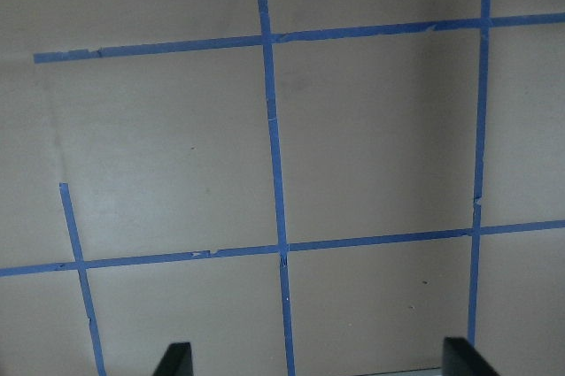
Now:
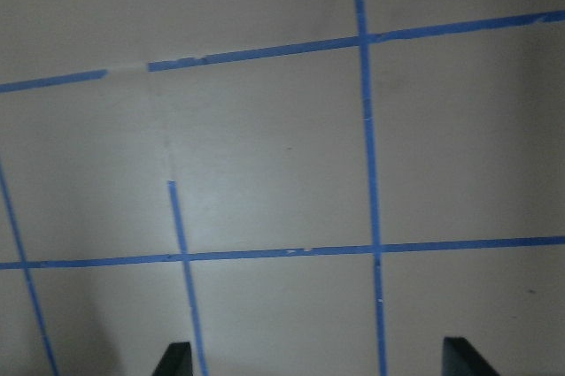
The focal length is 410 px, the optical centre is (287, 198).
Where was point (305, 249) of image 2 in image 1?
[212, 252]
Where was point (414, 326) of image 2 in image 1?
[321, 323]
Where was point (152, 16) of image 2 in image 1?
[37, 1]
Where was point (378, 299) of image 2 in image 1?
[285, 298]
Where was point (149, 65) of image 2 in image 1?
[35, 55]
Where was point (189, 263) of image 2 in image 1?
[86, 271]
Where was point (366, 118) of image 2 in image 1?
[270, 119]
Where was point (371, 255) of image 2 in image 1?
[277, 254]
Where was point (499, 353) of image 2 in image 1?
[399, 343]
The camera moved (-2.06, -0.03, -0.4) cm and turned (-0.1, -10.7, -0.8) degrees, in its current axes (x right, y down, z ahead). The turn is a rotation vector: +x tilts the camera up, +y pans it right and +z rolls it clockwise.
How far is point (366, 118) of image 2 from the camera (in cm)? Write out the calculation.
Match in image 1: (270, 119)
Lens distortion: small
With the camera's turn undone = (270, 119) rotated by (0.1, 10.7, 0.8) degrees = (348, 118)
Shift in x = 348 - 366 = -18 px
Pixels from centre = 348 - 287 = 61 px
Depth = (focal length * move right - pixels from centre * move ahead) / shift = (410 * (-2.06) - 61 * (-0.4)) / (-18) = (-844.6 - (-24.4)) / (-18) = -820.2 / (-18) = 45.6 cm
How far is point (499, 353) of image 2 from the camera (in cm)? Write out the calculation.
Match in image 1: (399, 343)
Lens distortion: small
With the camera's turn undone = (399, 343) rotated by (0.1, 10.7, 0.8) degrees = (484, 355)
Shift in x = 484 - 499 = -15 px
Pixels from centre = 484 - 287 = 197 px
Depth = (focal length * move right - pixels from centre * move ahead) / shift = (410 * (-2.06) - 197 * (-0.4)) / (-15) = (-844.6 - (-78.8)) / (-15) = -765.8 / (-15) = 51.1 cm
